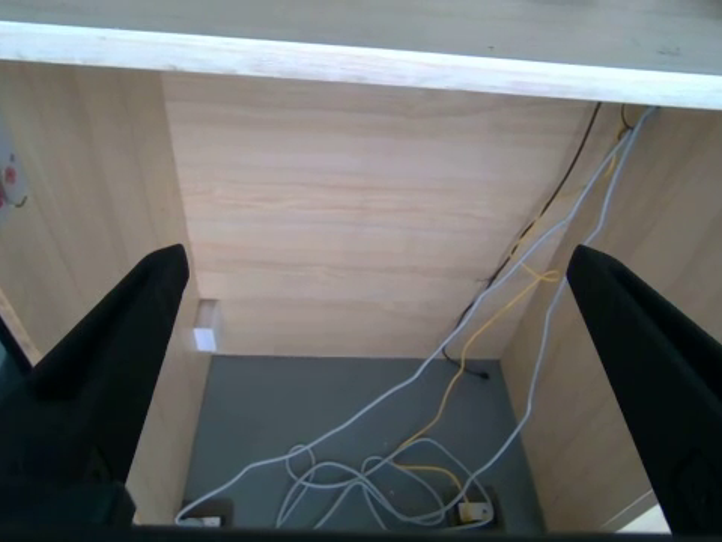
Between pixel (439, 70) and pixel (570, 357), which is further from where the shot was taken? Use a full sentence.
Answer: Given pixel (570, 357) and pixel (439, 70), the farther one from the lens is pixel (570, 357).
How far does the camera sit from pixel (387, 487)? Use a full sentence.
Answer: The estimated depth of pixel (387, 487) from the camera is 103.8 centimetres.
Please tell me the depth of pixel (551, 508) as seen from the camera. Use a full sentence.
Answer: Pixel (551, 508) lies at roughly 101.2 centimetres from the camera.
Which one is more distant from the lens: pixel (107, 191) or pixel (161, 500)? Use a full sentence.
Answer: Given pixel (107, 191) and pixel (161, 500), the farther one from the lens is pixel (161, 500).
